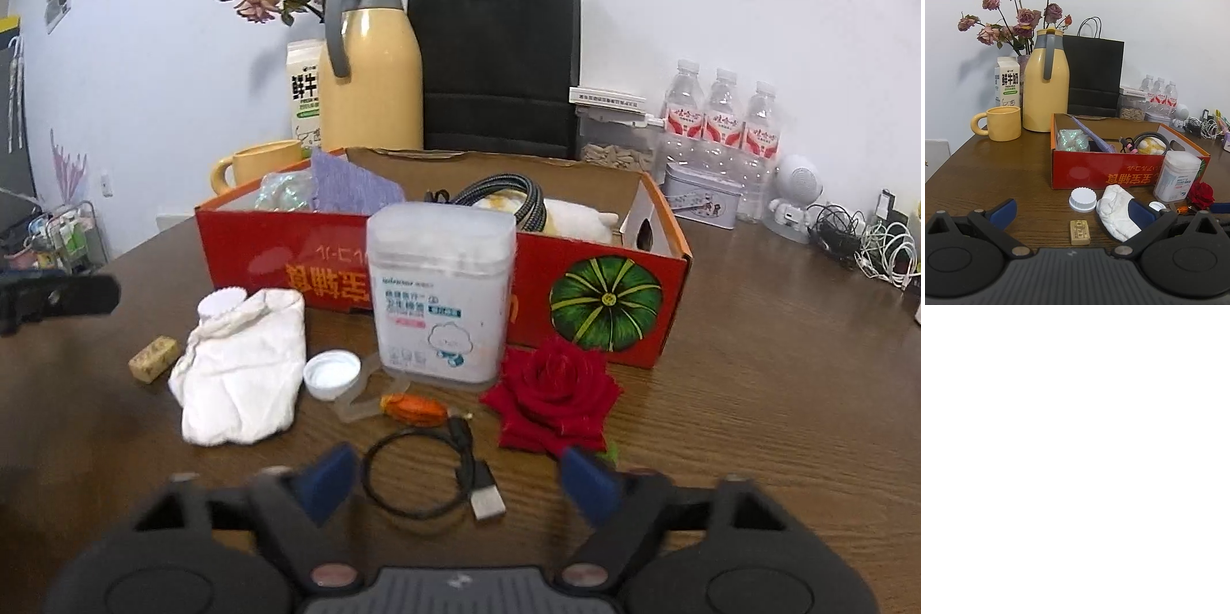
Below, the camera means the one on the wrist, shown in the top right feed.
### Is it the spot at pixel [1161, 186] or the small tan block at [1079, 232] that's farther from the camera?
The spot at pixel [1161, 186]

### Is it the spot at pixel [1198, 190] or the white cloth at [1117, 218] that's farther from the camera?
The spot at pixel [1198, 190]

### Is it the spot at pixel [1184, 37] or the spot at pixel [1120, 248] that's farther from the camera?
The spot at pixel [1184, 37]

